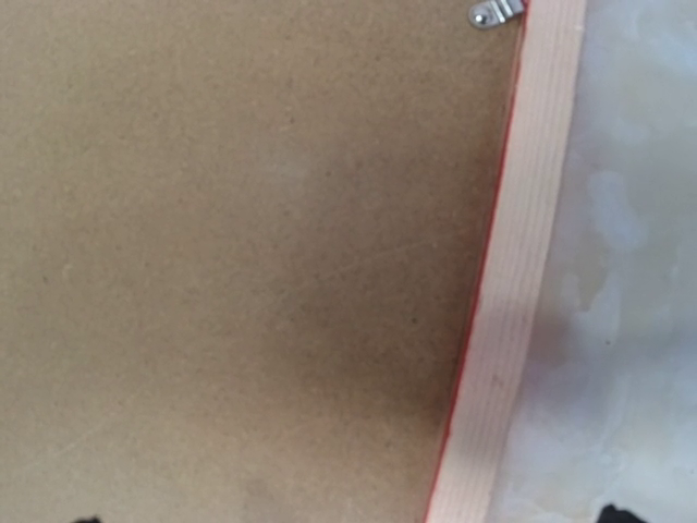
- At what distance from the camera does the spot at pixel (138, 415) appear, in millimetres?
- It's roughly 159 millimetres from the lens.
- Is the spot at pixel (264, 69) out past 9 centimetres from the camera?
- yep
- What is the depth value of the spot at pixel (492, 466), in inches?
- 5.9 inches.
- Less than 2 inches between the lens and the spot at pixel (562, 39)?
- nope
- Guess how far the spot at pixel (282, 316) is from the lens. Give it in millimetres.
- Close to 156 millimetres.
